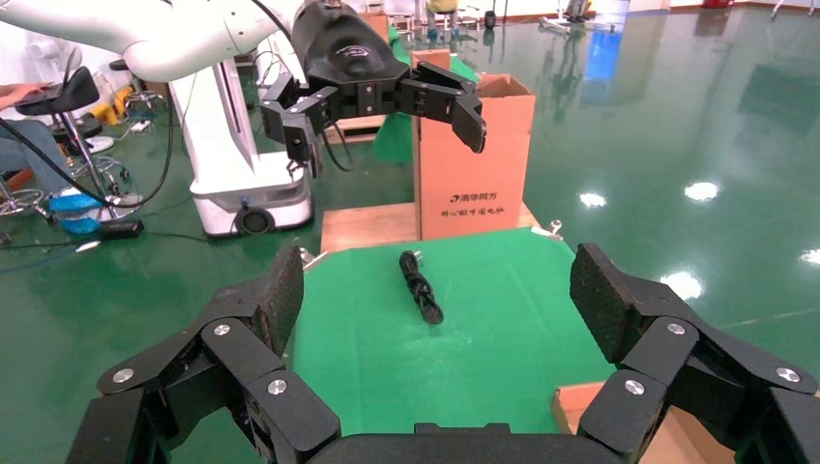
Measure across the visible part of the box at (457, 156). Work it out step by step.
Actual size ≈ 39.8 cm
Endpoints: (417, 159), (527, 153)
Size in the image = √((527 − 417)² + (159 − 153)²) = 110 px
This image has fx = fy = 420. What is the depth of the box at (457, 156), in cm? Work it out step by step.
Depth = focal length × actual size / size in the image = 420 × 39.8 / 110 = 152.0 cm
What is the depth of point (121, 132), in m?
3.863
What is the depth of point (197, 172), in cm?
210.8
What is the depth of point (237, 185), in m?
2.149
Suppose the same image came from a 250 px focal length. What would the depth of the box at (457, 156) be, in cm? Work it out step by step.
Depth = focal length × actual size / size in the image = 250 × 39.8 / 110 = 90.5 cm
